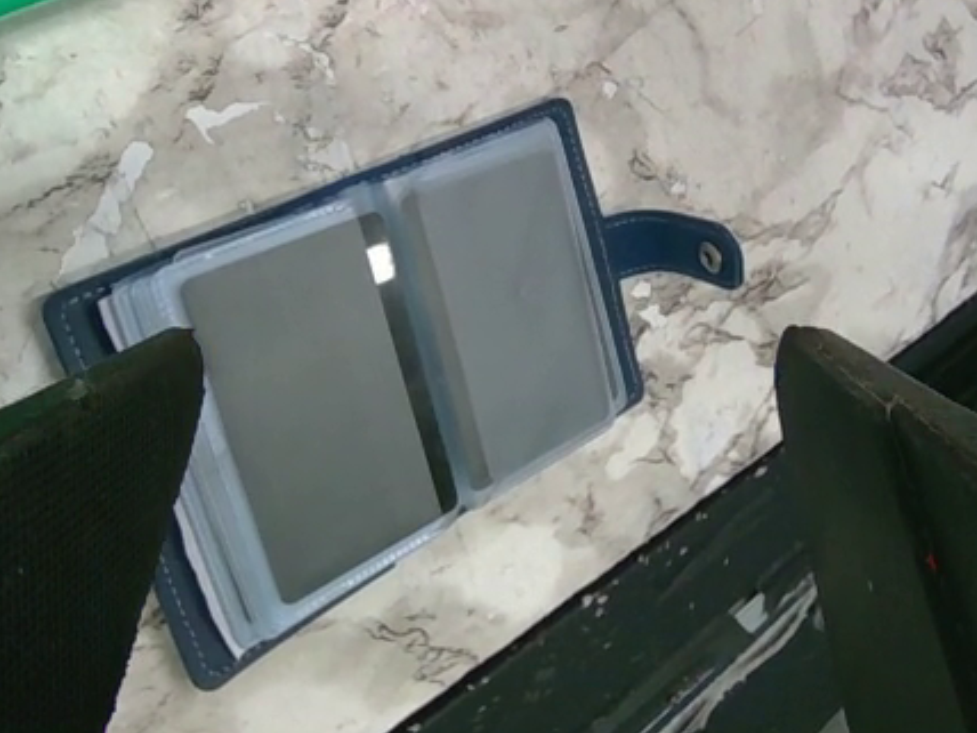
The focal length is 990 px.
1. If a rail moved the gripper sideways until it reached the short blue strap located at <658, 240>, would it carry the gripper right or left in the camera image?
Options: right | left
right
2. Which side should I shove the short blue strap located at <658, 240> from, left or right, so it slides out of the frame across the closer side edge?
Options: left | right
left
